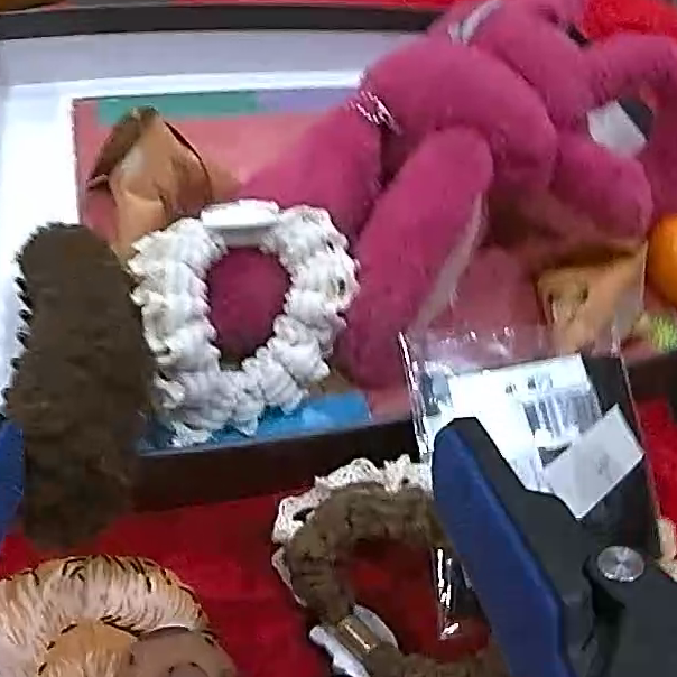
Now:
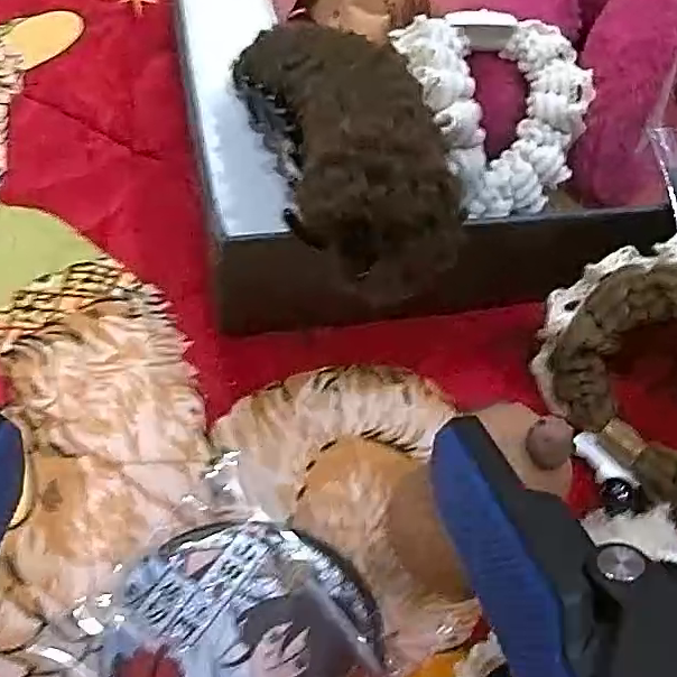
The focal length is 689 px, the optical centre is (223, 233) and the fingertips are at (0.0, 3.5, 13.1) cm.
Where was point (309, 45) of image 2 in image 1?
[60, 263]
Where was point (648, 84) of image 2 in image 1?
[421, 272]
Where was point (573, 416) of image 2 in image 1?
[311, 607]
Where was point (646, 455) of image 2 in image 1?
[375, 653]
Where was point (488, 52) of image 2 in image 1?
[247, 247]
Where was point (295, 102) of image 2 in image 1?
[28, 329]
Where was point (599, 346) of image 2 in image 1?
[324, 556]
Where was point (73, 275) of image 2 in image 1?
out of view
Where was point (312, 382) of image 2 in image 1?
[60, 570]
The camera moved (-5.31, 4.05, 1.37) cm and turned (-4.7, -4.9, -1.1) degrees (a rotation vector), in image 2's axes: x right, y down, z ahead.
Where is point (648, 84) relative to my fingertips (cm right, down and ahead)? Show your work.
Match in image 1: (421, 272)
Lens distortion: too large to triangulate
Depth ≈ 17.2 cm
Right of the camera ≈ 12.5 cm
Down from the camera ≈ -4.4 cm
Offset = (right, down, depth) − fingertips = (12.5, -4.4, 17.2) − (0.0, 3.5, 13.1) = (12.5, -7.9, 4.1) cm
Would the fingertips close on that exact spot? no
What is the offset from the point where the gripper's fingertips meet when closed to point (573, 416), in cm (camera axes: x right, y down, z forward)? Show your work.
Match in image 1: (311, 607)
Lens distortion: too large to triangulate
Depth ≈ 15.5 cm
Right of the camera ≈ 8.9 cm
Down from the camera ≈ 4.6 cm
Offset = (right, down, depth) − fingertips = (8.9, 4.6, 15.5) − (0.0, 3.5, 13.1) = (8.9, 1.1, 2.4) cm
Would the fingertips close on that exact spot? no
